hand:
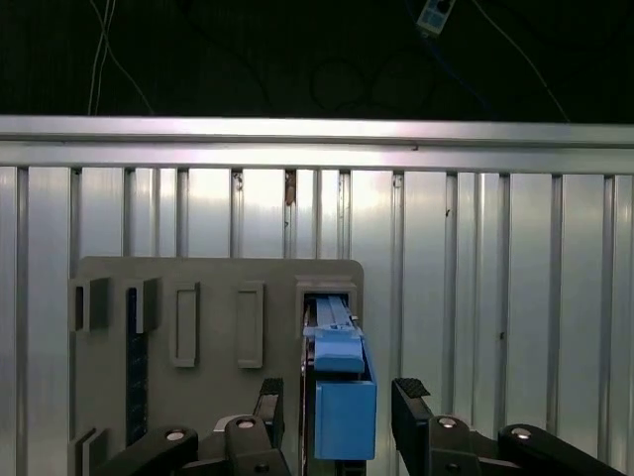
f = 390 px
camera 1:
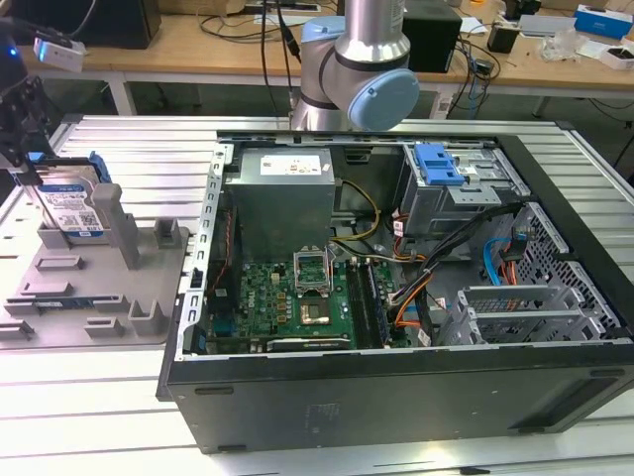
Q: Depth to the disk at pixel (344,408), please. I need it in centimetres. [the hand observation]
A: 13.2
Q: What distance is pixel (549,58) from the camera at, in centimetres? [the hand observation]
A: 112.1
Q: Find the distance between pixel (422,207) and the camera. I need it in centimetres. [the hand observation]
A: 29.4
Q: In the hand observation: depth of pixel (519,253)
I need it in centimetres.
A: 29.5
